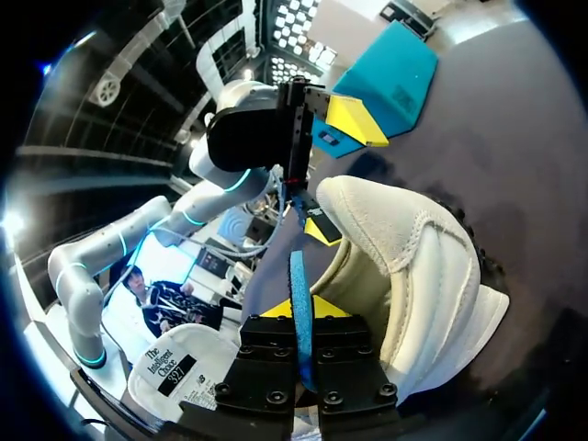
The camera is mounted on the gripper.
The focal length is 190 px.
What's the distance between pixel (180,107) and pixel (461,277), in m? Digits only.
6.167
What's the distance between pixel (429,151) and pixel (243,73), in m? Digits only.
7.118
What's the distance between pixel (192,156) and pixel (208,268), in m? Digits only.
4.630
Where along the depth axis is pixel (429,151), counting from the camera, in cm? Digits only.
20.2
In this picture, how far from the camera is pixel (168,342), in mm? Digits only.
79
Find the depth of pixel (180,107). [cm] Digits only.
378.2
